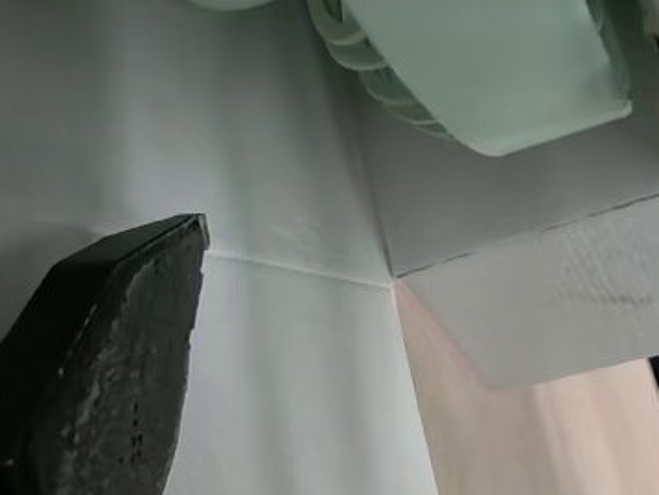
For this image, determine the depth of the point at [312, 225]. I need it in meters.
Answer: 0.15 metres
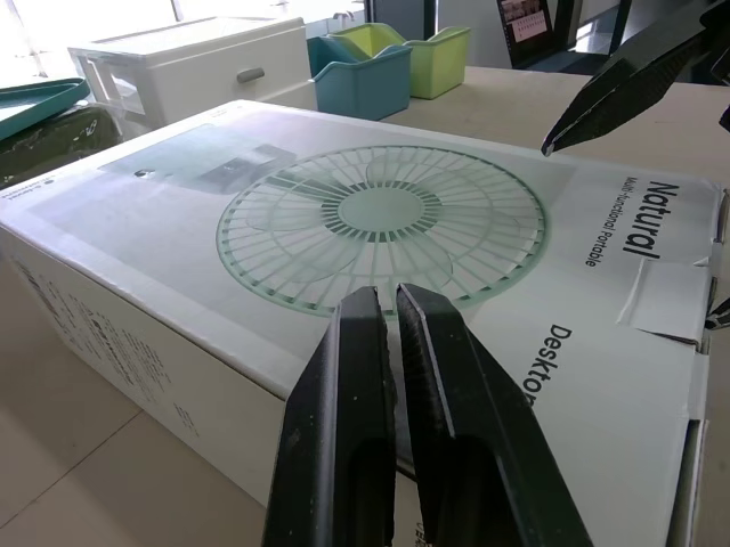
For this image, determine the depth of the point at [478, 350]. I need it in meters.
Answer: 0.08 metres
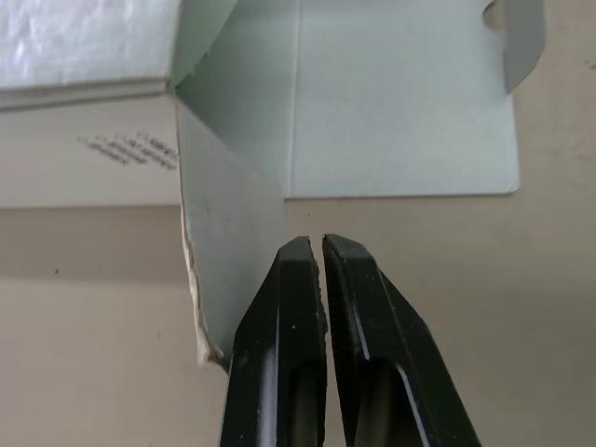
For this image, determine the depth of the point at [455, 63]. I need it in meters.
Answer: 0.14 metres
